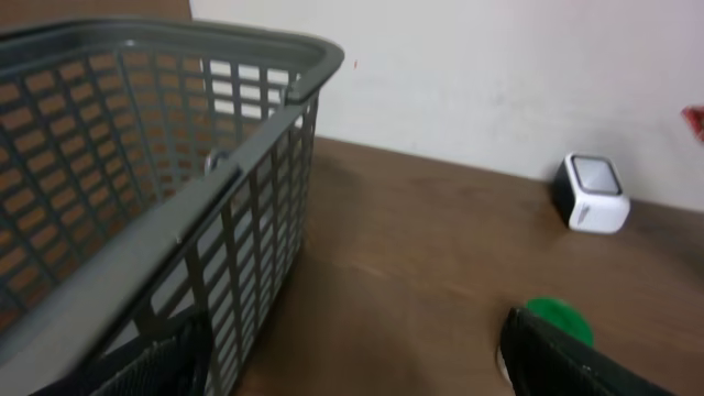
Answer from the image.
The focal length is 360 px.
Query: camera to point (558,120) distance pls
(a) 0.292 m
(b) 0.647 m
(c) 0.196 m
(d) 0.435 m
Result: b
Query: camera to point (188,285) distance pls
(a) 0.088 m
(b) 0.184 m
(c) 0.061 m
(d) 0.127 m
Result: b
Query: camera to point (318,90) distance pls
(a) 0.157 m
(b) 0.518 m
(c) 0.285 m
Result: c
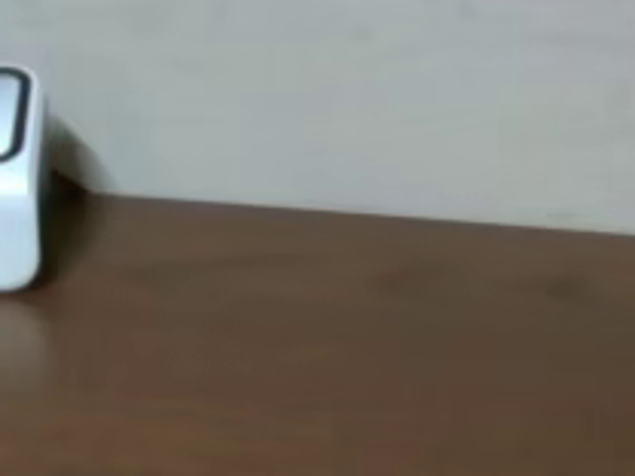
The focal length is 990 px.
Query: camera to point (138,102) distance pls
(a) 0.329 m
(b) 0.593 m
(c) 1.069 m
(d) 1.925 m
Result: b
Query: camera to point (129,254) distance pls
(a) 0.543 m
(b) 0.250 m
(c) 1.178 m
Result: a
Query: camera to point (196,7) distance pls
(a) 0.388 m
(b) 0.567 m
(c) 0.830 m
Result: b
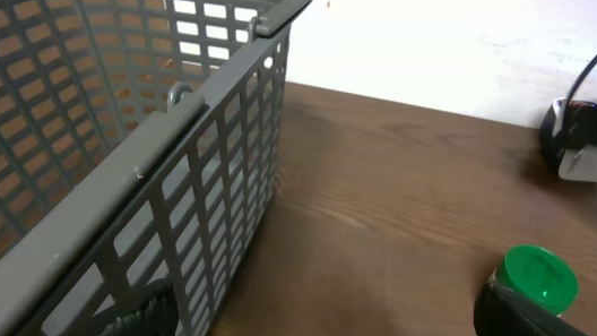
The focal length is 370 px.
Query: camera to point (25,300) distance pls
(a) 0.095 m
(b) 0.155 m
Result: a
Query: camera to point (282,125) distance pls
(a) 1.161 m
(b) 0.644 m
(c) 0.357 m
(d) 2.095 m
Result: b
Query: camera to point (29,327) distance pls
(a) 0.037 m
(b) 0.060 m
(c) 0.098 m
(d) 0.023 m
Result: c
